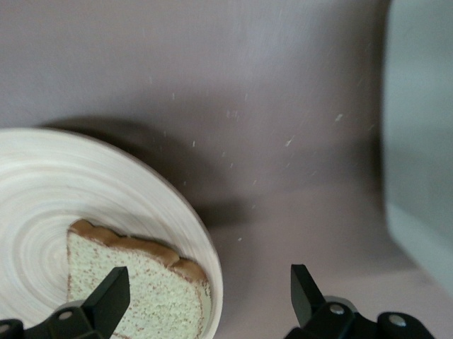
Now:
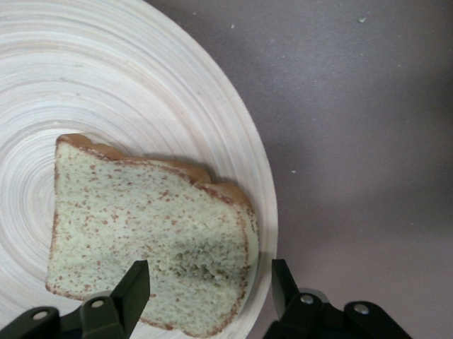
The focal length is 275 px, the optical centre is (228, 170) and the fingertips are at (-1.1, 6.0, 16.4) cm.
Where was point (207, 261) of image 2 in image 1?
[177, 312]
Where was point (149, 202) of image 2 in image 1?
[137, 274]
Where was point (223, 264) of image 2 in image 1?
[187, 315]
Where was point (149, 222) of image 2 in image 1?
[137, 286]
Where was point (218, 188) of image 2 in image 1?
[183, 271]
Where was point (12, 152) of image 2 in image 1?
[32, 230]
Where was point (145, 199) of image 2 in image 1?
[134, 272]
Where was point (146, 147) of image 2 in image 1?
[132, 229]
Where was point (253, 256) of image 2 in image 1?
[206, 310]
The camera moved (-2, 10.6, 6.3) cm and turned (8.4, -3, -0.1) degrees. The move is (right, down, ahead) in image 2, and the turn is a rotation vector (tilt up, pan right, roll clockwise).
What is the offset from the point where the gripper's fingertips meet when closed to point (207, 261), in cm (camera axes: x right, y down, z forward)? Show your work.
In image 1: (177, 312)
Lens distortion: small
With the camera's turn undone = (177, 312) rotated by (-8.4, 3, 0.1) degrees = (187, 366)
Disparity in y = 366 - 261 = 105 px
Pixels from centre = 366 - 170 = 196 px
Depth = (focal length * move down - pixels from centre * move ahead) / disparity = (275 * 10.6 - 196 * 6.3) / 105 = (2915 - 1234.8) / 105 = 1680.2 / 105 = 16.0 cm
Right of the camera = (x - centre x) * depth / focal length = (207 - 228) * 16.0 / 275 = -1.2 cm
Down from the camera = (y - centre y) * depth / focal length = (261 - 170) * 16.0 / 275 = 5.3 cm
Offset = (right, down, depth) - fingertips = (-1.2, 5.3, 16.0) - (-1.1, 6.0, 16.4) = (-0.1, -0.7, -0.4) cm
Is that point where the fingertips would close? yes
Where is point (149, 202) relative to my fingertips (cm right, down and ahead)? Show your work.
In image 1: (137, 274)
Lens distortion: small
With the camera's turn undone = (137, 274) rotated by (-8.4, 3, 0.1) degrees = (147, 321)
Disparity in y = 321 - 202 = 119 px
Pixels from centre = 321 - 170 = 151 px
Depth = (focal length * move down - pixels from centre * move ahead) / disparity = (275 * 10.6 - 151 * 6.3) / 119 = (2915 - 951.3) / 119 = 1963.7 / 119 = 16.5 cm
Right of the camera = (x - centre x) * depth / focal length = (149 - 228) * 16.5 / 275 = -4.7 cm
Down from the camera = (y - centre y) * depth / focal length = (202 - 170) * 16.5 / 275 = 1.9 cm
Offset = (right, down, depth) - fingertips = (-4.7, 1.9, 16.5) - (-1.1, 6.0, 16.4) = (-3.6, -4.1, 0.1) cm
Is that point where the fingertips would close? no
